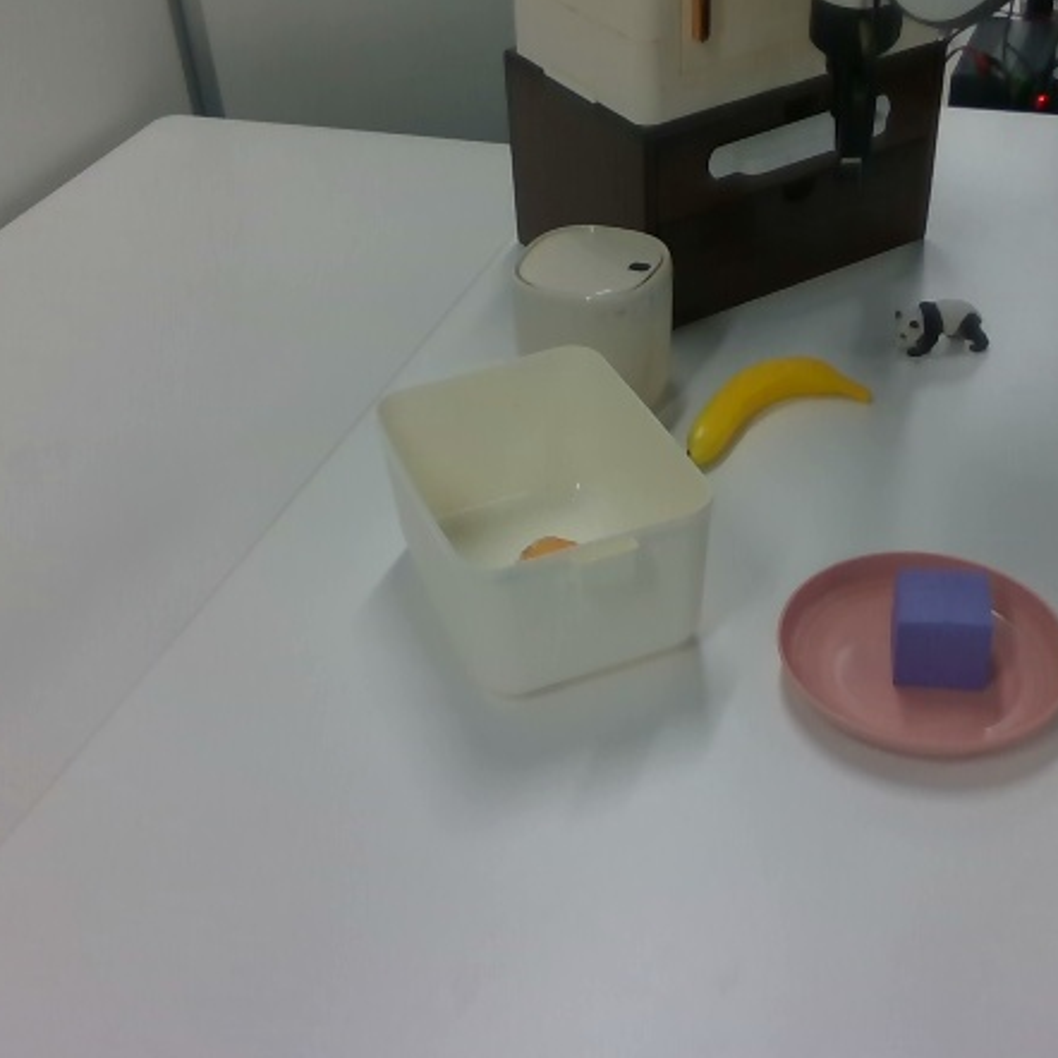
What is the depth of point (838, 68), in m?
1.217
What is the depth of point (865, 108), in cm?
118.6
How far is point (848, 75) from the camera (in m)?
1.195
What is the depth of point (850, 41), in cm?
117.0
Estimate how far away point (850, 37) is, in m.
1.167
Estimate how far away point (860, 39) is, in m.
1.166
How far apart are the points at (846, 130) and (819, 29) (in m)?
0.083
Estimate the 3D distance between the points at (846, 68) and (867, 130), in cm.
5.3
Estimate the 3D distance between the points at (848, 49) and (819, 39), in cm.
2.6
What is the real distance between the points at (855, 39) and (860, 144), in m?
0.089
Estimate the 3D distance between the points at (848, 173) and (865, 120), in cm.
7.3
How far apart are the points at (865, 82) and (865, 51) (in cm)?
2.9
